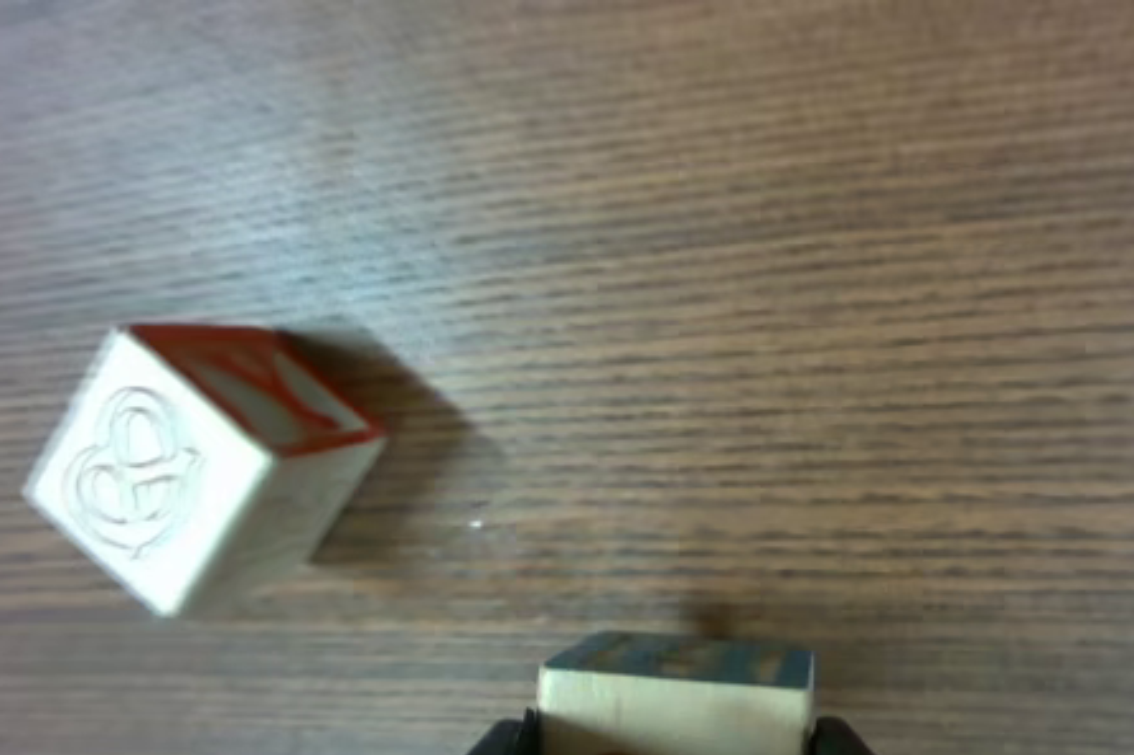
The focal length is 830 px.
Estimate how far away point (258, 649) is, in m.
0.149
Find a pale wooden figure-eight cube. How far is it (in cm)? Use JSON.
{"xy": [212, 453], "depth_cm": 10.9}
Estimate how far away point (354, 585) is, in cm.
14.3
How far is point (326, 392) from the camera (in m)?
0.134
